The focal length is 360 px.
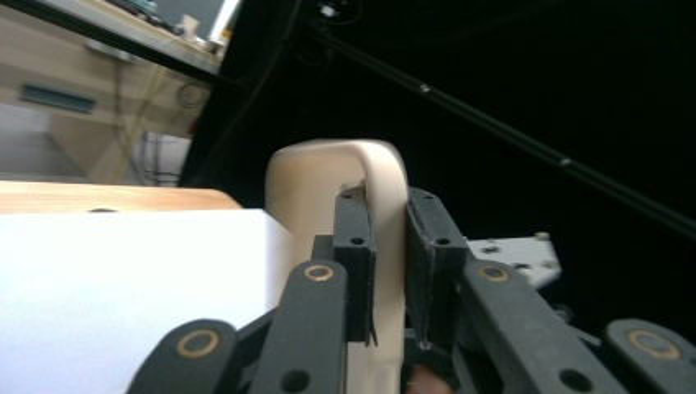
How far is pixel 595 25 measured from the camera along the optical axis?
102.1 cm

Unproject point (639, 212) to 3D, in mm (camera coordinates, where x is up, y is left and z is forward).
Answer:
(-45, -804, 977)

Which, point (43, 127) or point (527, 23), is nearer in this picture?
point (527, 23)

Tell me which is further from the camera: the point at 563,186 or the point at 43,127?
the point at 43,127

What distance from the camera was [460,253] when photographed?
0.077m

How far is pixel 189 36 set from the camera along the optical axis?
1586 millimetres

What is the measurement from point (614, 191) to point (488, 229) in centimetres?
35.7

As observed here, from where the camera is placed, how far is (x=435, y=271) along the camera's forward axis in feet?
0.257

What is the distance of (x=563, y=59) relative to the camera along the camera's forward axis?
1.055m

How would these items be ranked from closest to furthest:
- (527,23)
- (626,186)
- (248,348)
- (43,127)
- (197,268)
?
(248,348) → (197,268) → (626,186) → (527,23) → (43,127)

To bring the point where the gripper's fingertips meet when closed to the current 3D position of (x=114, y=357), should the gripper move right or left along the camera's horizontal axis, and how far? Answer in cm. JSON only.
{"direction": "left", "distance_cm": 18.6}

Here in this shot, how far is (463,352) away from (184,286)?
14.23 inches

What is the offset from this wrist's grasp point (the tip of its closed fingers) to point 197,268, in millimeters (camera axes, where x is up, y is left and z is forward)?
(-76, 185, 298)

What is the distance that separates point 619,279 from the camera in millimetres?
1009

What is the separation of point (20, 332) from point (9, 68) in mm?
1276

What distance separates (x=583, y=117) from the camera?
1.031 meters

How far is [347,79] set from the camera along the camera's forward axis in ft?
4.630

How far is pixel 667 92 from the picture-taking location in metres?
0.951

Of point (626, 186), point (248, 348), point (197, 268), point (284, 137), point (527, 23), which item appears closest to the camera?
point (248, 348)

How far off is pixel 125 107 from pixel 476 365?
1.676 m

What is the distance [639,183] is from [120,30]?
1715mm

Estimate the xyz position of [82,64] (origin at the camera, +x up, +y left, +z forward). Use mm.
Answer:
(455, 919, 1218)

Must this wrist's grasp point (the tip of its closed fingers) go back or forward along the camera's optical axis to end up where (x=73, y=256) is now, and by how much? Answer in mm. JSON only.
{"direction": "forward", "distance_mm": 215}

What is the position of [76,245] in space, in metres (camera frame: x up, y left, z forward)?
(-0.048, 0.265, 0.343)

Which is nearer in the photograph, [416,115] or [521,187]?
[521,187]

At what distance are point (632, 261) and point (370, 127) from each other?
36.41 inches

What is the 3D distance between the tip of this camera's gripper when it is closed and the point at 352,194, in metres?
0.012
